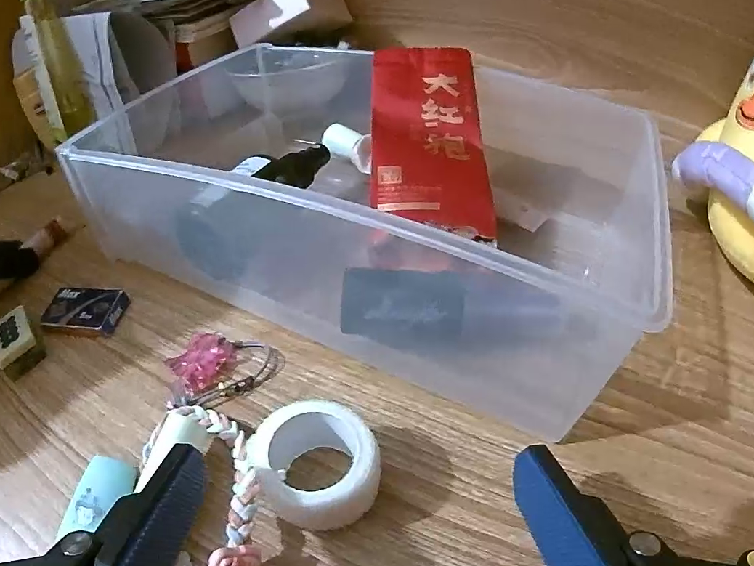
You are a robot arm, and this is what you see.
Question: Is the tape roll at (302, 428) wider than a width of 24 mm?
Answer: Yes

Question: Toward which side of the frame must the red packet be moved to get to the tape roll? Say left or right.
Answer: Left

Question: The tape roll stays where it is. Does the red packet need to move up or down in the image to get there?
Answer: Down

